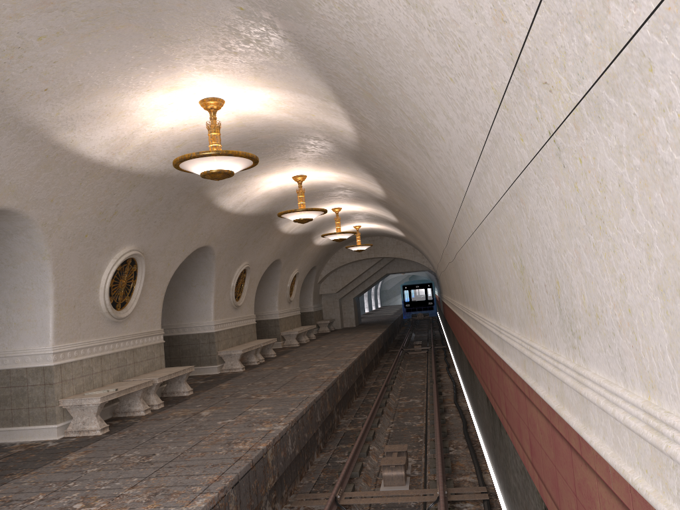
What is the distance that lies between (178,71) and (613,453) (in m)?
5.55

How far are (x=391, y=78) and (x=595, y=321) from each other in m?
2.56

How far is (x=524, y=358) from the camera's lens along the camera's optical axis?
3424 mm

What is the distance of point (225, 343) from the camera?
14460mm

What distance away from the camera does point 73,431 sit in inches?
311

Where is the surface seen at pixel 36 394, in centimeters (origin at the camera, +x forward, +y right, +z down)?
(790, -408, 187)

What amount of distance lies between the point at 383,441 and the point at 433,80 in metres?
8.75

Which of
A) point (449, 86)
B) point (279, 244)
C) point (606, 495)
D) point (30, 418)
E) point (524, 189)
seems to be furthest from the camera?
point (279, 244)

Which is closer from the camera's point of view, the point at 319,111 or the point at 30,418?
the point at 319,111

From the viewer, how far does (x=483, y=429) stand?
9.22m

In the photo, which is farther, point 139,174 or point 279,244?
point 279,244

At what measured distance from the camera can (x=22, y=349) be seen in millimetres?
7951

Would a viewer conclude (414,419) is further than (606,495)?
Yes

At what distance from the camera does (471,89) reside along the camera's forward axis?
2.48 metres

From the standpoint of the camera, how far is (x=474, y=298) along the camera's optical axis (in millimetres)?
6777

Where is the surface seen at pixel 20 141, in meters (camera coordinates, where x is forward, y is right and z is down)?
(6.05, -3.28, -1.16)

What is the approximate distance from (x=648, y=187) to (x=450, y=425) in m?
10.4

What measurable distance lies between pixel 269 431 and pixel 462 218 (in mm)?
3666

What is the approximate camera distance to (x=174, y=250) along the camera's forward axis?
436 inches

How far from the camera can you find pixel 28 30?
4.76 meters

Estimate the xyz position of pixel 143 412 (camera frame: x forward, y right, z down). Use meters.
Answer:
(9.04, -3.02, 2.42)

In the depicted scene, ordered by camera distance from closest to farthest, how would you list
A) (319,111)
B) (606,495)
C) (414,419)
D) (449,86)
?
(606,495) → (449,86) → (319,111) → (414,419)

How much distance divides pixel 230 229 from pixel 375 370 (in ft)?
28.3
